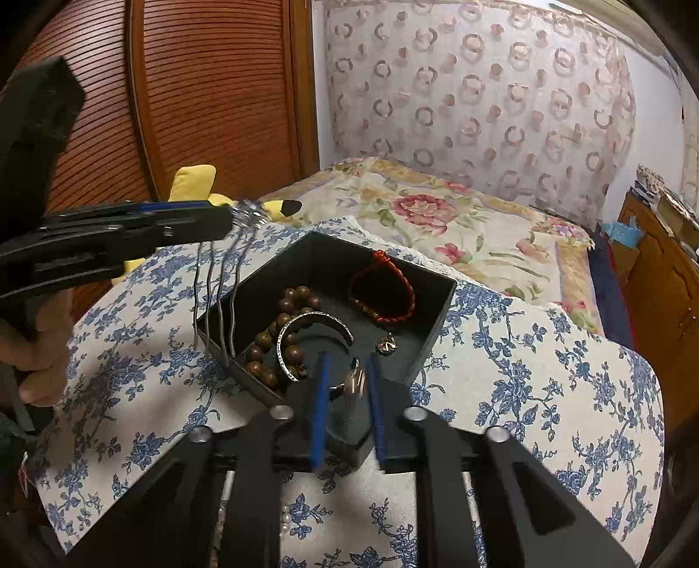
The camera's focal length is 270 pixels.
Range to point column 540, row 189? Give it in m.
Point column 540, row 189 sits about 1.431 metres away.

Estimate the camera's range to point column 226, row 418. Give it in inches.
It's roughly 6.4 inches from the lens.

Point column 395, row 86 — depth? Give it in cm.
That's 148.1 centimetres.

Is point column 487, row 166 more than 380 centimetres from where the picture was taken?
No.

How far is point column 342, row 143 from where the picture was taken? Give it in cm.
Approximately 198.4 centimetres.

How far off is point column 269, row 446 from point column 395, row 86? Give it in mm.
They're about 2115 millimetres apart.

